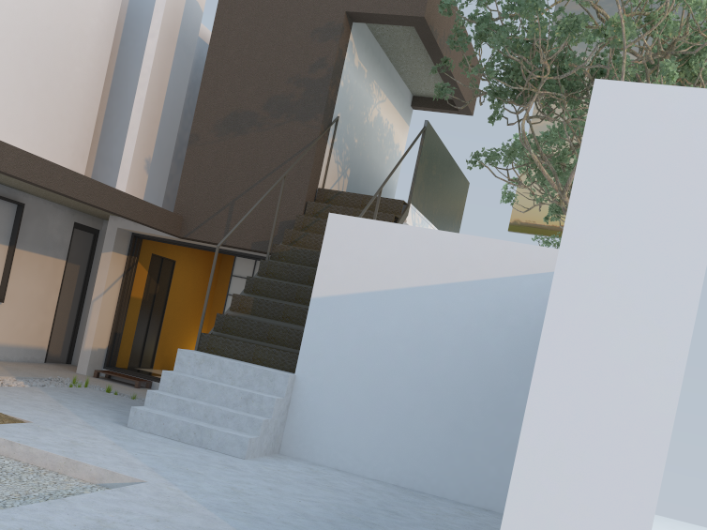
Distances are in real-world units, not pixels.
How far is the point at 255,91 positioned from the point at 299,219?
185 centimetres

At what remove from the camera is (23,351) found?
10.9 meters

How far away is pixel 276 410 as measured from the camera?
7.17 m

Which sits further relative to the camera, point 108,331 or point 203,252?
point 203,252

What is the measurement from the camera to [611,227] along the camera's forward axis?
296cm

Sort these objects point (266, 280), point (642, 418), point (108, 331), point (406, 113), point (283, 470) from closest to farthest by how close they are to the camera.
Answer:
point (642, 418)
point (283, 470)
point (266, 280)
point (108, 331)
point (406, 113)

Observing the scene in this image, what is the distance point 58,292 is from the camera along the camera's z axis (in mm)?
11430

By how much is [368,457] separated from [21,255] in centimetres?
590

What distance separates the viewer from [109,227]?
11.2 m

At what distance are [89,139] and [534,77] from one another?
6184mm

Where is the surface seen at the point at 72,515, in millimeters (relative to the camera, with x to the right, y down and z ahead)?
(-1404, 1250, 4012)

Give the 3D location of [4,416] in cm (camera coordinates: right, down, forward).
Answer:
(-272, 117, 628)

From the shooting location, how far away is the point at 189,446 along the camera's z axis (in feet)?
22.1

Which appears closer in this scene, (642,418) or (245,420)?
(642,418)

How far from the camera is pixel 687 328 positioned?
9.31 feet

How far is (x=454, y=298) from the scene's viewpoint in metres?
7.17

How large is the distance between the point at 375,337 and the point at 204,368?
64.0 inches

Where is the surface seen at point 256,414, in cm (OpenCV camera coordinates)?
(-85, 131, 716)

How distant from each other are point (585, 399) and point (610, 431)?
139mm

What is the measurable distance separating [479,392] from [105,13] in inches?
308

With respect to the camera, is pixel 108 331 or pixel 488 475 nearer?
pixel 488 475

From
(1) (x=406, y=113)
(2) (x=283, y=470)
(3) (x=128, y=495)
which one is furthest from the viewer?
(1) (x=406, y=113)

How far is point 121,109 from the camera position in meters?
12.4
